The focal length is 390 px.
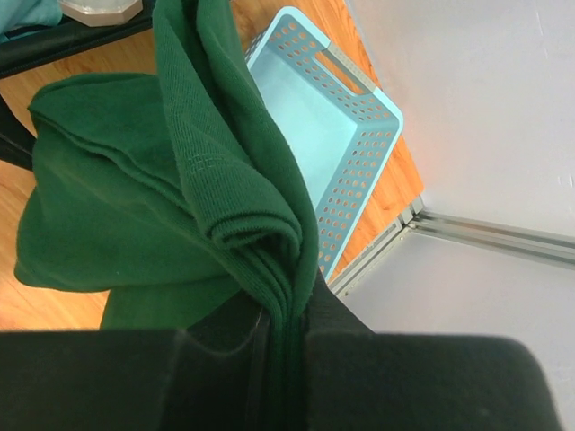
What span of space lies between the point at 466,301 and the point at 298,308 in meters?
0.495

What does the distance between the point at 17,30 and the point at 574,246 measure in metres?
0.625

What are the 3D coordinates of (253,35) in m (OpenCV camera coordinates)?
(-0.040, -0.216, 0.463)

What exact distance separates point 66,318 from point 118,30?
0.287 m

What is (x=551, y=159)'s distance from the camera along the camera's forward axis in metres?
0.435

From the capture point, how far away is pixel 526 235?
52.2cm

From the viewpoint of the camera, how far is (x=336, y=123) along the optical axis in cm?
53.4

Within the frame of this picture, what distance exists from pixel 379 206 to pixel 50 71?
450mm

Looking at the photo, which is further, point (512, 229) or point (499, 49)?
point (512, 229)

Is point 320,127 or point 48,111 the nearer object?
point 48,111

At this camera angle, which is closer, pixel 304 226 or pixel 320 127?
pixel 304 226

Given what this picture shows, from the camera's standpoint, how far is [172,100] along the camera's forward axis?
11.4cm

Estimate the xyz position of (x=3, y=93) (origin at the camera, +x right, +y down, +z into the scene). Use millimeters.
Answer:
(-255, -110, 358)

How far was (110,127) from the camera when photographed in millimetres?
162

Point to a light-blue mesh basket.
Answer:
[358,174]

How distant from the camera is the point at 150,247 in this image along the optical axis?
6.60 inches

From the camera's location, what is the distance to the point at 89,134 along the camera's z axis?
158 mm

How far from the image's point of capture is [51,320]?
1.325 ft
